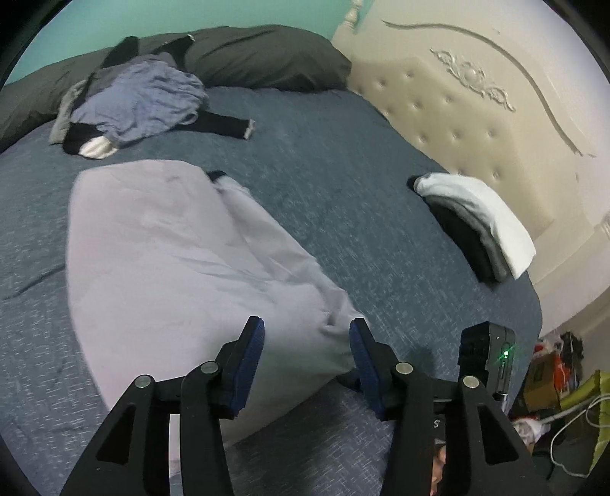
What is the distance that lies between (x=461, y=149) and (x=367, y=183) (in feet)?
1.516

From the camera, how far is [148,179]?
0.700 ft

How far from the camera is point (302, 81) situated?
0.701m

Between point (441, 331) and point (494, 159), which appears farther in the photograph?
point (494, 159)

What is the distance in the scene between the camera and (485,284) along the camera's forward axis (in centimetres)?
43.1

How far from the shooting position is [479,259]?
425 mm

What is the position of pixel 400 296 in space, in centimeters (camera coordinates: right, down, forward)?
(14.6, 5.5, 35.3)

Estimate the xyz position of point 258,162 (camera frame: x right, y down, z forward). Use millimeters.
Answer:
(-99, -195, 427)

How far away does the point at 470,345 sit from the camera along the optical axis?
186mm

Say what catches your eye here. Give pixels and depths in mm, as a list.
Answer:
- bed (343, 152): 563 mm

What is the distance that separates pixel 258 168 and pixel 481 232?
0.475 meters

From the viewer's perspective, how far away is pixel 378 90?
777mm

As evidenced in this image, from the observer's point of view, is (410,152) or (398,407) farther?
(410,152)

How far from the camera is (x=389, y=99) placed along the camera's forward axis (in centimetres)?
76.0

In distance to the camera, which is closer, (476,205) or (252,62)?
(476,205)

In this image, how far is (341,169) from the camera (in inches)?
20.15

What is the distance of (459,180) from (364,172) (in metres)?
0.237

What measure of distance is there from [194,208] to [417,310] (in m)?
0.346
